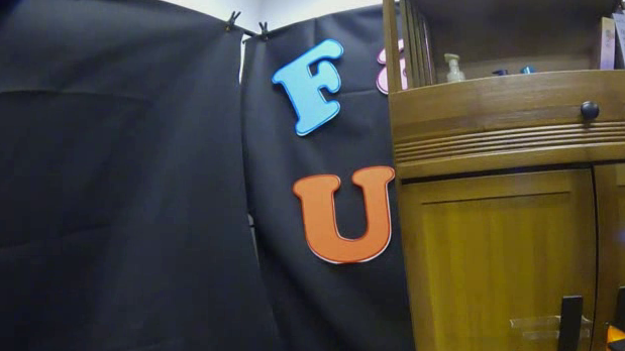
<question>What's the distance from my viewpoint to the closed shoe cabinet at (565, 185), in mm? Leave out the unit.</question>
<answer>310</answer>
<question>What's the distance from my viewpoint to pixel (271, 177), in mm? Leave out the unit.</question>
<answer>1012</answer>
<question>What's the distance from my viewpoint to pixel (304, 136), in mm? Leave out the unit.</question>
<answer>1010</answer>
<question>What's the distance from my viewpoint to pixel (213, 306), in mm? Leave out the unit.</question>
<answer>784</answer>
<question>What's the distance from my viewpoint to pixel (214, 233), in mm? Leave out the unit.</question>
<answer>860</answer>
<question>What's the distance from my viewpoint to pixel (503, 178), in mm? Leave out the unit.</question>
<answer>356</answer>
